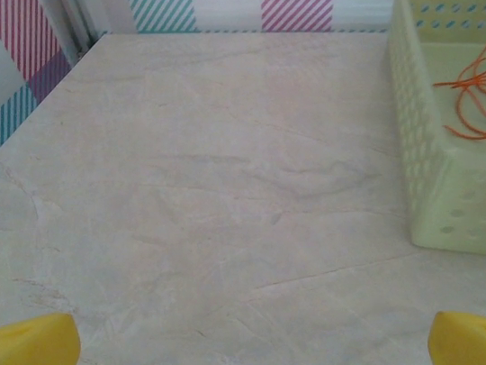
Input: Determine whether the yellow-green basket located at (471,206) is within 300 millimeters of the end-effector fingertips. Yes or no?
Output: Yes
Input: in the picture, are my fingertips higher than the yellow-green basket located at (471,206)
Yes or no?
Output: No
